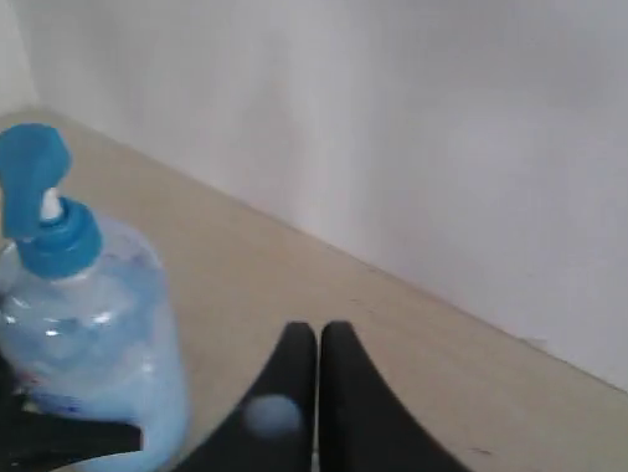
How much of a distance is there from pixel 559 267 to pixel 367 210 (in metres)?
0.18

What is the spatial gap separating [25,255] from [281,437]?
21.3cm

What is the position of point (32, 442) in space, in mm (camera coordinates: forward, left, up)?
(309, 136, -100)

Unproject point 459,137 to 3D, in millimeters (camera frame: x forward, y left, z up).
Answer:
(458, -110, 75)

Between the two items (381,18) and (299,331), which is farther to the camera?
(381,18)

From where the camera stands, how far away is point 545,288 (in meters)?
0.47

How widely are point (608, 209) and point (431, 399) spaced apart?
19.0 centimetres

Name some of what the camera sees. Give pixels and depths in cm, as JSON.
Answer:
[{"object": "bottle", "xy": [82, 350], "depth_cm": 28.9}]

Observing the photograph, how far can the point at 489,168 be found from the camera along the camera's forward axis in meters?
0.45

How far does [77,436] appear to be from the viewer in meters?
0.32

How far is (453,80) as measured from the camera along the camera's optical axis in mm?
438

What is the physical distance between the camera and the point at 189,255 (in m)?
0.65

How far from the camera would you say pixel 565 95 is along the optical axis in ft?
1.28

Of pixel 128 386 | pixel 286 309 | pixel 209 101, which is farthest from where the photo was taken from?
pixel 209 101

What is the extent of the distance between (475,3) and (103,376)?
1.049ft

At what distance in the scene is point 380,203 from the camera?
1.789 ft

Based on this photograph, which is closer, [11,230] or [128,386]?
[11,230]

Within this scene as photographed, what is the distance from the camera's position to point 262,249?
656mm
